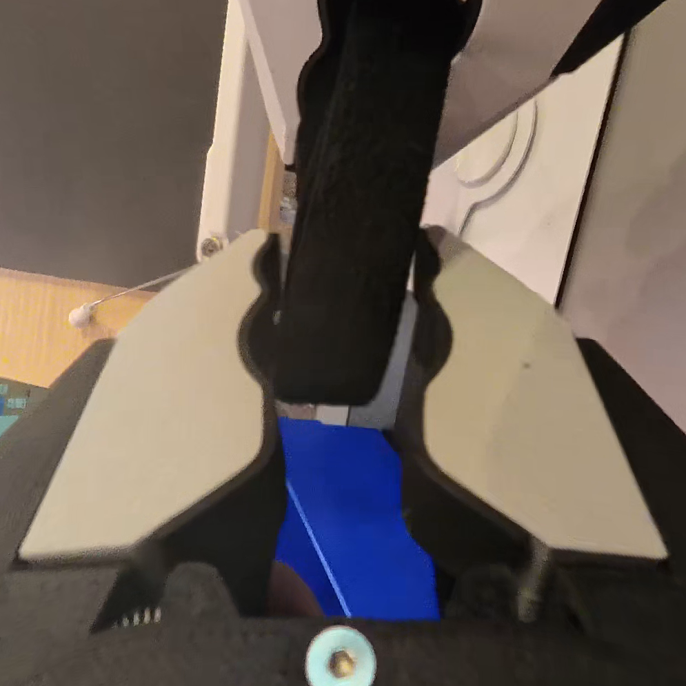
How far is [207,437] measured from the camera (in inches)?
3.03

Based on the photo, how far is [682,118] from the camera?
22.8 centimetres

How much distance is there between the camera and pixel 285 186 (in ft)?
0.867

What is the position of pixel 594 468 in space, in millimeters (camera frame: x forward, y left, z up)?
(73, -32, -15)

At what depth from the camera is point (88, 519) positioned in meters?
0.068

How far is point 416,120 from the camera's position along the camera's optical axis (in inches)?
4.04

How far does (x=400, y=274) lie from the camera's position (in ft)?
0.346

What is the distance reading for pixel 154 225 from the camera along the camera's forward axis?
24.9 centimetres

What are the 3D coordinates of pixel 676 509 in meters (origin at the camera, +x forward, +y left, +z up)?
(0.069, -0.040, -0.019)

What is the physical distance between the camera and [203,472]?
0.073 meters

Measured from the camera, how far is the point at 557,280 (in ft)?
0.933

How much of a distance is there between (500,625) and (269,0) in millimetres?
111

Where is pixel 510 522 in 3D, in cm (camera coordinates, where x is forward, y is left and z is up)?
(6.7, -1.9, -2.0)
